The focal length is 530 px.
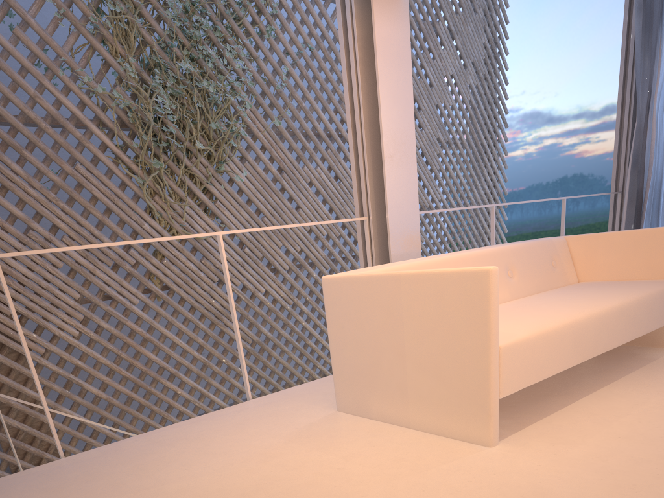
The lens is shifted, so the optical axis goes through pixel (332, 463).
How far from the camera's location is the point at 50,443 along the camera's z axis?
269cm

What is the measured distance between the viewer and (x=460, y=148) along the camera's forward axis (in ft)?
14.8

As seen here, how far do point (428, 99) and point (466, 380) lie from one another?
4042 mm

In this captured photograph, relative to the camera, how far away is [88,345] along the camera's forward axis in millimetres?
2708

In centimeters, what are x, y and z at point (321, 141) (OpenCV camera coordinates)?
(-7, -212, 351)

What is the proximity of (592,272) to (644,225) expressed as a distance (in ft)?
4.89

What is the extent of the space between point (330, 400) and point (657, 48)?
2576 mm

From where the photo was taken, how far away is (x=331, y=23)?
131 inches

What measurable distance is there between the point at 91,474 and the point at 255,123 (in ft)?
8.94

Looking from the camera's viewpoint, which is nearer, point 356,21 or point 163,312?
point 356,21

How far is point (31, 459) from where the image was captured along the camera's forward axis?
262cm

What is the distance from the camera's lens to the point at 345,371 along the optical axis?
4.48ft

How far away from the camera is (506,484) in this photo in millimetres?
930

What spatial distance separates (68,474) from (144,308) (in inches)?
74.7

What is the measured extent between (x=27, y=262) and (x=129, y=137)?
82cm

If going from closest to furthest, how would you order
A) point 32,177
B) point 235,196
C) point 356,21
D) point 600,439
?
point 600,439 → point 356,21 → point 32,177 → point 235,196

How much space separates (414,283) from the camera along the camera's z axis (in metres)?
1.10

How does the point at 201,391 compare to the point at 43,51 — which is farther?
the point at 201,391

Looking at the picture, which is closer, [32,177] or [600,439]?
[600,439]

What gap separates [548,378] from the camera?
1.50m

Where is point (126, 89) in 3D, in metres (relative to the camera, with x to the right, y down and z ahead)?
(-0.98, -1.79, 2.56)

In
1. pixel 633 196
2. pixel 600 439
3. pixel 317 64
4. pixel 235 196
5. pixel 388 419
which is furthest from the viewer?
pixel 317 64

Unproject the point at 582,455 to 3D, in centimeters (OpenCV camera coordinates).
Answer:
(47, -2, 100)
